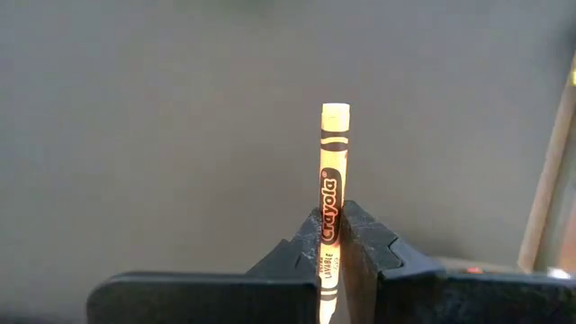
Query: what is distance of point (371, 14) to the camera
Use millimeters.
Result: about 263 mm
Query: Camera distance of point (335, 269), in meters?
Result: about 0.085 m
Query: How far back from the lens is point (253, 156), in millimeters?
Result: about 246 mm
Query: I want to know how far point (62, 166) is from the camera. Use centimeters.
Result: about 22.1 cm
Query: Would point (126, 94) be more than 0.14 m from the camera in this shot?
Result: yes
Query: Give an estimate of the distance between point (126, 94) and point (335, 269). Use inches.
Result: about 8.6 in
